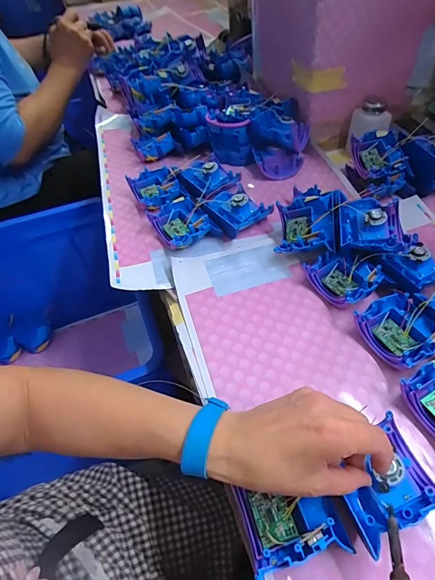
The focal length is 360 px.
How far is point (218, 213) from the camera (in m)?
0.53
